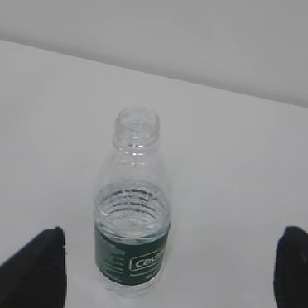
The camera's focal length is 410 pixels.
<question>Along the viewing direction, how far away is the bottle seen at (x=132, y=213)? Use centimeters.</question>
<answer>29.6</answer>
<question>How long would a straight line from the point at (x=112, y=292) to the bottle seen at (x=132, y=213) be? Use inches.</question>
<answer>4.0</answer>
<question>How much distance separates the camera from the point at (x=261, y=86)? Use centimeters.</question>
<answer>62.0</answer>
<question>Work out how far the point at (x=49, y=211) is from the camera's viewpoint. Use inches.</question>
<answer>16.5</answer>
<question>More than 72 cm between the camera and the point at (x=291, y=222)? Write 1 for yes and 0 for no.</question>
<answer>0</answer>
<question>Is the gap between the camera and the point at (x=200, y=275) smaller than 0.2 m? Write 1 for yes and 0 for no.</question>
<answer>0</answer>
